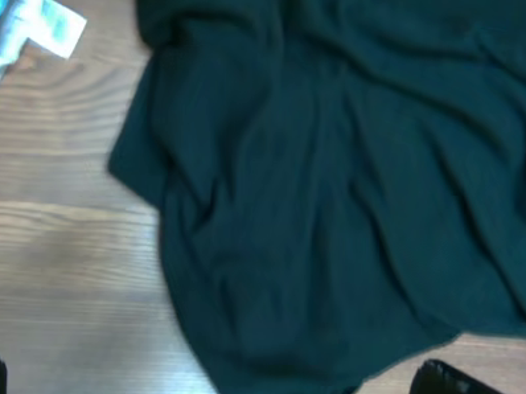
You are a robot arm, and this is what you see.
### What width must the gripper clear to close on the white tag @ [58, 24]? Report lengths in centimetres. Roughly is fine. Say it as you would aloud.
four centimetres

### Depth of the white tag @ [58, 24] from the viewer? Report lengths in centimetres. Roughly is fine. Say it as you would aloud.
thirty-six centimetres

